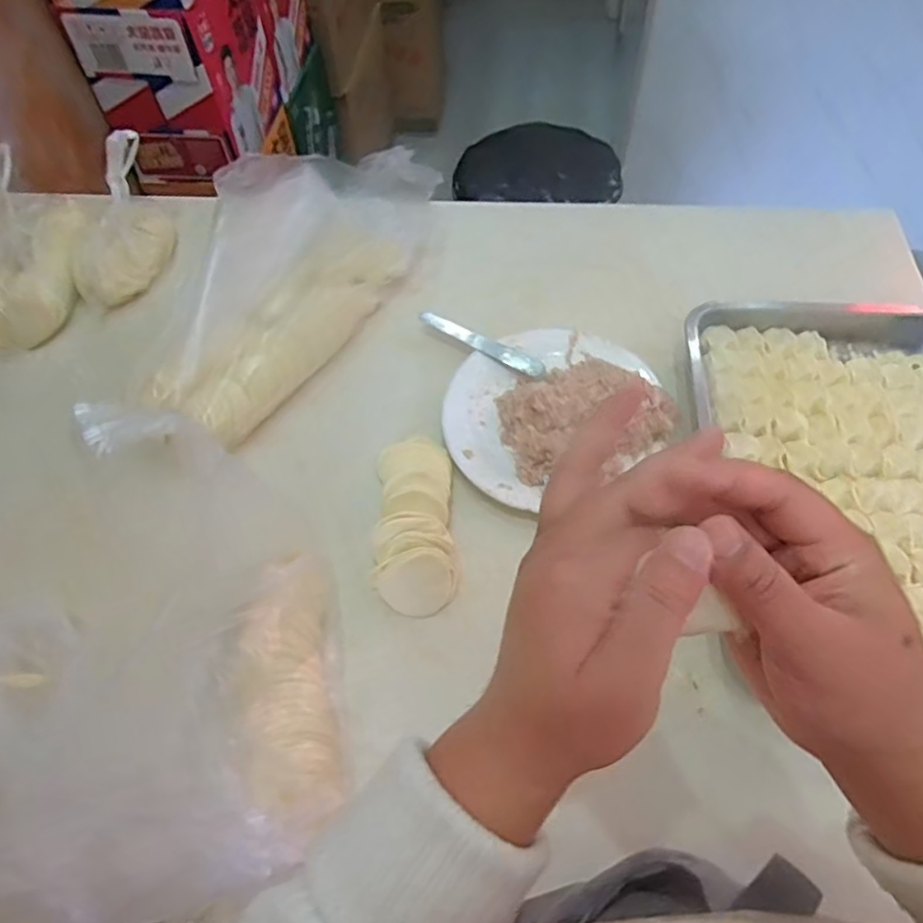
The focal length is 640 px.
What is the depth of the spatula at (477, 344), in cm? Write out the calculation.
Opposite edges: (420, 315), (546, 373)
Actual size ~ 15.2 cm
Apparent size = sqrt((546 - 420)**2 + (373 - 315)**2) = 139 px
Depth = focal length * actual size / apparent size = 640 * 15.2 / 139 = 70.0 cm
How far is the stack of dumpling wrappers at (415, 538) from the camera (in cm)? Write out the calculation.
Opposite edges: (415, 438), (415, 617)
Actual size ~ 16.4 cm
Apparent size = 617 - 438 = 179 px
Depth = focal length * actual size / apparent size = 640 * 16.4 / 179 = 58.6 cm
